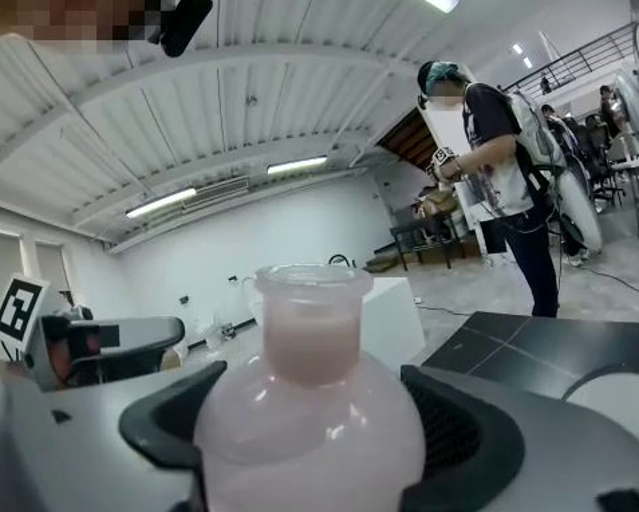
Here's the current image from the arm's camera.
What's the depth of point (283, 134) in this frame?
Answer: The camera is 290.2 centimeters from point (283, 134).
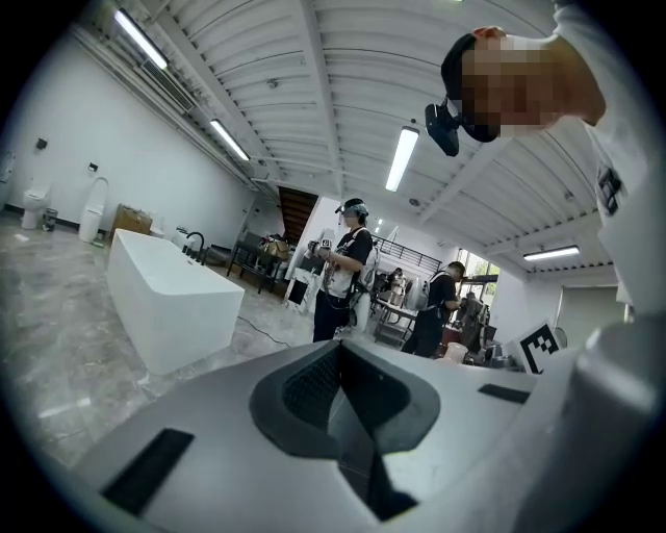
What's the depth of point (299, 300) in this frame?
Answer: The camera is 281.1 centimeters from point (299, 300).
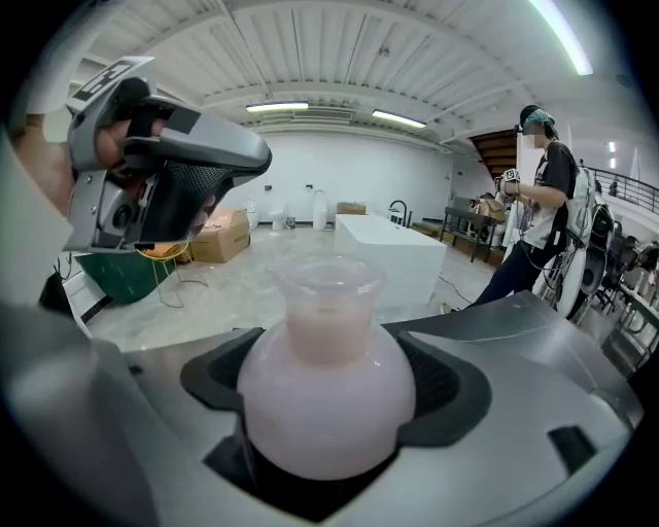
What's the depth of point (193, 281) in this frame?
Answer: The camera is 149.8 centimeters from point (193, 281).
